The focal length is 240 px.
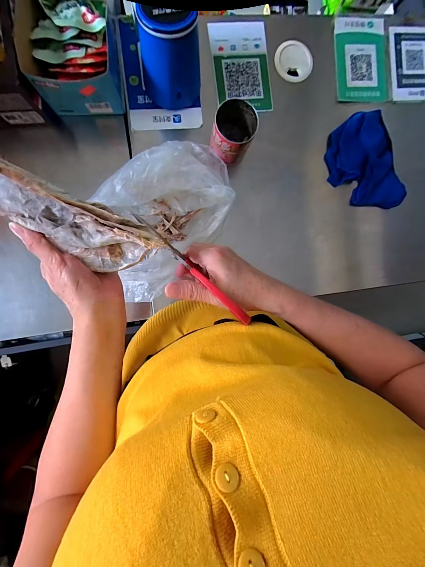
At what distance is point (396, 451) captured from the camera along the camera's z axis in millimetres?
132

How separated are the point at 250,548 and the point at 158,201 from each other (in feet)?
1.304

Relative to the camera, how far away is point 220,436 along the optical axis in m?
0.142

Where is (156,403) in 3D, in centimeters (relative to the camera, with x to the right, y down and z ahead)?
(-5.1, 11.0, 22.4)

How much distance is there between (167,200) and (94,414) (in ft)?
1.032

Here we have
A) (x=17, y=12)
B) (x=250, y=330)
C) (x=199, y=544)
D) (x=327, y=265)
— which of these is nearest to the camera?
(x=199, y=544)

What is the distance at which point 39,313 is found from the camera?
398 mm

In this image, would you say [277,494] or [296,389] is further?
[296,389]

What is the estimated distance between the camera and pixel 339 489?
12.3 centimetres

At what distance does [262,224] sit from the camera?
452mm

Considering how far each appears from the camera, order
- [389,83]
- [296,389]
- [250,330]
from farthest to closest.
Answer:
[389,83] → [250,330] → [296,389]

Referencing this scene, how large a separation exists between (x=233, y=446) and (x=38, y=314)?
39.4 centimetres

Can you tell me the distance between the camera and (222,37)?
1.367 feet

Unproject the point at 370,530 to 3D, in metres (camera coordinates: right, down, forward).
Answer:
(0.075, 0.118, 0.117)

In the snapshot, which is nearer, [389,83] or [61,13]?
[61,13]

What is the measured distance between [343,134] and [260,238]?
234 mm

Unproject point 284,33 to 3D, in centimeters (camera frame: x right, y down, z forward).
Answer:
(12.5, -43.6, 42.6)

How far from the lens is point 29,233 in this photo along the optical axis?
24.4cm

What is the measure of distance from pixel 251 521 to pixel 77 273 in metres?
0.239

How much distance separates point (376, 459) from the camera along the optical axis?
0.128 m

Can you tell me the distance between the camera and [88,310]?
25.2 centimetres

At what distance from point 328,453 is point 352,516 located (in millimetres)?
27

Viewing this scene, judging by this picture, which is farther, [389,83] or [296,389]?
[389,83]
